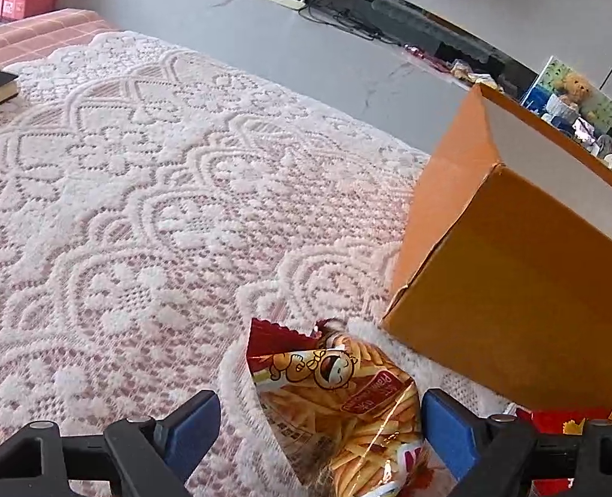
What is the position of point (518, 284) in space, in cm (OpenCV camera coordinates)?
(10.1, 1.5, 19.5)

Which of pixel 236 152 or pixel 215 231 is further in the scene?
pixel 236 152

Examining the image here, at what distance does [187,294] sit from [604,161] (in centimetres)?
179.0

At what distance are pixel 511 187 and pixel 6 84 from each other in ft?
1.148

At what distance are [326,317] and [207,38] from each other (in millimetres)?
1606

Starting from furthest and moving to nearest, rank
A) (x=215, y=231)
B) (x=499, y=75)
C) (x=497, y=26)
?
(x=499, y=75)
(x=497, y=26)
(x=215, y=231)

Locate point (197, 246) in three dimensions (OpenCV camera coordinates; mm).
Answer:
(-59, -2, 239)

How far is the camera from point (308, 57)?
151.2 centimetres

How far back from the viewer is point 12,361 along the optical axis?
0.150m

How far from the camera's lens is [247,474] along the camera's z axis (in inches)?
6.10

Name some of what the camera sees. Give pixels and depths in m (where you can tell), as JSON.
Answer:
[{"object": "orange box", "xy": [558, 305], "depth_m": 0.192}, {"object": "lace tablecloth", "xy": [91, 202]}]

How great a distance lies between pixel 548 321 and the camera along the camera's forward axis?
0.198 metres

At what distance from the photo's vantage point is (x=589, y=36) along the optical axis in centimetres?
136.5

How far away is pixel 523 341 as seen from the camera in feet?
0.688

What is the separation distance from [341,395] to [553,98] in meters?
1.761

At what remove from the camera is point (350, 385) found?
5.14 inches

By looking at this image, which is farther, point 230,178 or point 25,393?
point 230,178

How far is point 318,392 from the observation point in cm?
13.0
